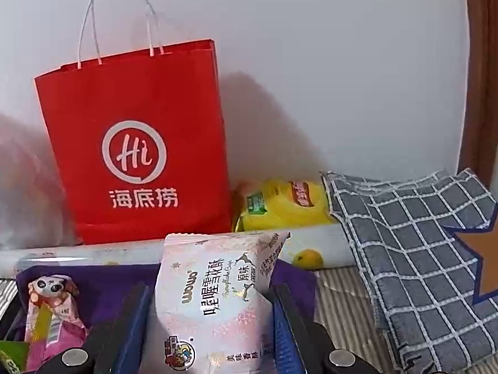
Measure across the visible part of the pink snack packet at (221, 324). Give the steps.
True size ≈ 3.9 cm
Endpoints: (149, 320), (272, 327)
Size in pixels = sqrt((272 - 149)^2 + (327 - 320)^2) = 123 px
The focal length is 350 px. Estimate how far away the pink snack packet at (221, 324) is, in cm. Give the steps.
Distance from the camera = focal length * true size / size in pixels = 350 * 3.9 / 123 = 11.1 cm
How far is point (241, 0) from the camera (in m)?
0.43
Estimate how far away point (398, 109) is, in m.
0.50
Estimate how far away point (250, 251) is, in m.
0.12
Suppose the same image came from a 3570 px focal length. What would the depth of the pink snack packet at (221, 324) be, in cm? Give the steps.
Distance from the camera = focal length * true size / size in pixels = 3570 * 3.9 / 123 = 113.2 cm
